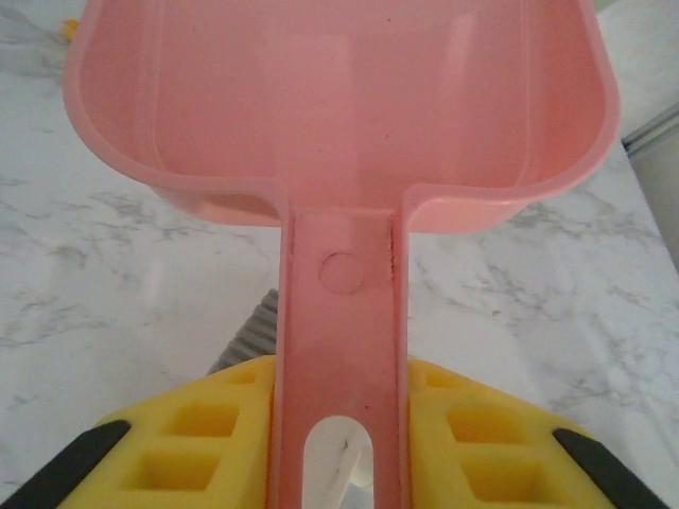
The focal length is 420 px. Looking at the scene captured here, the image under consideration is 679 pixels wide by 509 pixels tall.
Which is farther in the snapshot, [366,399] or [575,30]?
[575,30]

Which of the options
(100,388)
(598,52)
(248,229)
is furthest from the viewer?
(248,229)

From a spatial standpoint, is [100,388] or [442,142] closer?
[442,142]

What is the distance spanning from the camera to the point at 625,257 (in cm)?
61.8

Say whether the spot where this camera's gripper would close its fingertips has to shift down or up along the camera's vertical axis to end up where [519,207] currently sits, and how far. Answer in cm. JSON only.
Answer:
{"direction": "up", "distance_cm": 4.0}

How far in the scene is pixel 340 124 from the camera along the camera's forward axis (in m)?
0.131

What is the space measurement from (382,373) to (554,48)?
11.3 centimetres

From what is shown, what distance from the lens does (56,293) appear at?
0.946 feet

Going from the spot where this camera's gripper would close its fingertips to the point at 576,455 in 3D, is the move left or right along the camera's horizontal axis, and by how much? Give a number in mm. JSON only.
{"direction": "right", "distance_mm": 33}

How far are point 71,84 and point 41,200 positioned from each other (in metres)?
0.267

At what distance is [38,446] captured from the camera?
0.251 meters

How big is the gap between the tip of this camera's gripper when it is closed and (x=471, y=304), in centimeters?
38.1

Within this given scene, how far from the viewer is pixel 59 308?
286 millimetres

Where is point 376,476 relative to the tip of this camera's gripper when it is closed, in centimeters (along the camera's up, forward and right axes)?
(-1.2, -1.8, 0.6)

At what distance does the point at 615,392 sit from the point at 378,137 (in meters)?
0.516

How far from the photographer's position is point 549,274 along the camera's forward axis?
52.5cm

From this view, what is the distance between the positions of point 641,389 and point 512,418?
57.5 centimetres

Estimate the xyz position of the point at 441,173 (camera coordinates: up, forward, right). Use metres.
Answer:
(0.025, 0.128, 0.032)

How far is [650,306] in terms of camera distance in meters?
0.592

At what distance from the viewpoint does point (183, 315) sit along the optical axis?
0.318m

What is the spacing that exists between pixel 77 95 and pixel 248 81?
5.3 centimetres

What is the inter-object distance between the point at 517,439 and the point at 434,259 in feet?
1.289

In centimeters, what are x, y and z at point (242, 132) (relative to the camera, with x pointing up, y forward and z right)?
(3.8, 13.0, -3.0)

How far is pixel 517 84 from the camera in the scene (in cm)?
13.3

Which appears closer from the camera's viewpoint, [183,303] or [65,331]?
[65,331]

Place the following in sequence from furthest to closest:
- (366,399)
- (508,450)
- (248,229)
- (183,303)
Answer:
1. (248,229)
2. (183,303)
3. (366,399)
4. (508,450)

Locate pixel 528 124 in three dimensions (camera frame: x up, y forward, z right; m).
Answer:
(0.040, 0.130, 0.060)
